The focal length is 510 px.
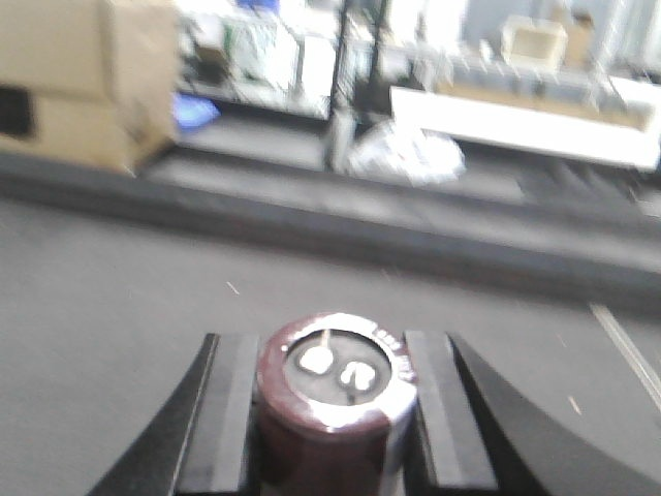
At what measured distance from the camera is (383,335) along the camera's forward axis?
10.6 centimetres

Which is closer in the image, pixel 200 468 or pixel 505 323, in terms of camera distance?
pixel 200 468

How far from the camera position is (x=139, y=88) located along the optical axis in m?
0.783

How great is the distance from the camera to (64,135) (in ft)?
2.353

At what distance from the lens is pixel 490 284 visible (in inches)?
28.85

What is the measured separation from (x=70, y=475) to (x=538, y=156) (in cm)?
160.1

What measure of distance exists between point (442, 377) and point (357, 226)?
2.006 ft

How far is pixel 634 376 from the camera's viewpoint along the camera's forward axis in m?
0.601

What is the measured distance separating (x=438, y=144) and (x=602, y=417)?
1015 millimetres

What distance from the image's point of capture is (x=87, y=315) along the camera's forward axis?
55.3 cm

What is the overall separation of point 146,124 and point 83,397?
505 mm

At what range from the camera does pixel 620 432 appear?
1.694 feet

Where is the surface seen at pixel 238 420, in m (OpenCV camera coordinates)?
(-0.016, 0.032, 0.088)

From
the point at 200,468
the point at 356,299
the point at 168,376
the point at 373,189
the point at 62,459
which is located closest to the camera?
the point at 200,468

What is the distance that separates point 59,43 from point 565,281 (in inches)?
29.07

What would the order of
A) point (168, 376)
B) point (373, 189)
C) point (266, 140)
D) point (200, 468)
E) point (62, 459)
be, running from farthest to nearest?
point (266, 140), point (373, 189), point (168, 376), point (62, 459), point (200, 468)

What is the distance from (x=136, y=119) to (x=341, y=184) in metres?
0.375

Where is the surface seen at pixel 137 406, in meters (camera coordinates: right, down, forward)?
(-0.169, 0.156, 0.455)

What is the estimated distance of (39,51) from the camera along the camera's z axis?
2.173 feet

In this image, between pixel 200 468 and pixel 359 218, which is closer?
pixel 200 468

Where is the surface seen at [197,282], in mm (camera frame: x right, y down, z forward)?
(-165, 66, 640)

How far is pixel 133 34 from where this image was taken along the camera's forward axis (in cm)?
72.7

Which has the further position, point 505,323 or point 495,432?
point 505,323
